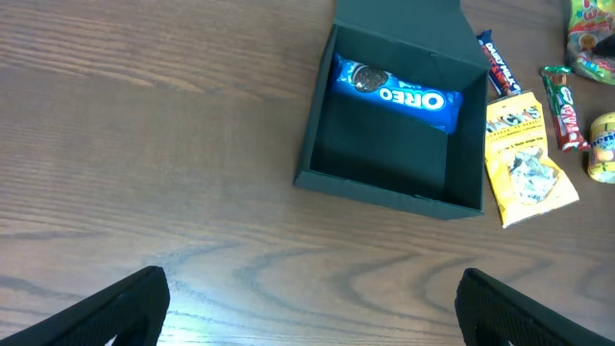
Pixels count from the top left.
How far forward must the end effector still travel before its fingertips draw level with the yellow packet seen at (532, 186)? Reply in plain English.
The forward offset of the yellow packet seen at (532, 186) from the gripper's fingertips along the approach axis is 283 millimeters.
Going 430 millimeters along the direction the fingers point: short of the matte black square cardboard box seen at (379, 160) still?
nope
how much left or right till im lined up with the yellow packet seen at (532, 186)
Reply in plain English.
The arm's lateral step to align the jaws with the yellow packet seen at (532, 186) is 290 millimeters to the right.
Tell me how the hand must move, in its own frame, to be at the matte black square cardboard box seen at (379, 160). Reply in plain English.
The hand-frame displacement from the fingertips to the matte black square cardboard box seen at (379, 160) is 90 millimeters to the right, 92 millimeters down and 303 millimeters forward.
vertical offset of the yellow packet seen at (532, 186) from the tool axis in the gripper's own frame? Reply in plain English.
For the arm to point straight at the yellow packet seen at (532, 186), its up/down shift in the gripper frame is 120 millimeters down.
